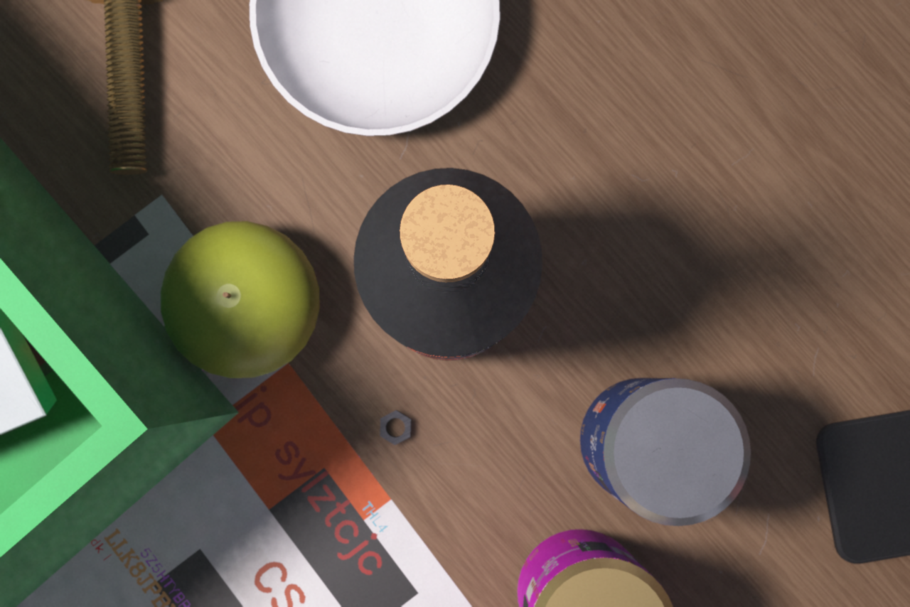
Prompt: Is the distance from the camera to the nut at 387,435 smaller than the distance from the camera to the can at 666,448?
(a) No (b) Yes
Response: a

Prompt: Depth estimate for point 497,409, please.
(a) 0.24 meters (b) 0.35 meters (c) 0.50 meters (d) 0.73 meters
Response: d

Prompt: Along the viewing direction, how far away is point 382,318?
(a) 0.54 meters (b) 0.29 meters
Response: a

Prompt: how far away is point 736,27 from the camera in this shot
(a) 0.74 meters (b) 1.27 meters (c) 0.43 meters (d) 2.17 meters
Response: a

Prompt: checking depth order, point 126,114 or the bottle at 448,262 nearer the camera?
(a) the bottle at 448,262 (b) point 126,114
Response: a

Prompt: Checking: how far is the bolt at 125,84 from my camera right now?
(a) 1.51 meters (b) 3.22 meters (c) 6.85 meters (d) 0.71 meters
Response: d

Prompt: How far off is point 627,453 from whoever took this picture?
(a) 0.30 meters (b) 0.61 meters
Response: b

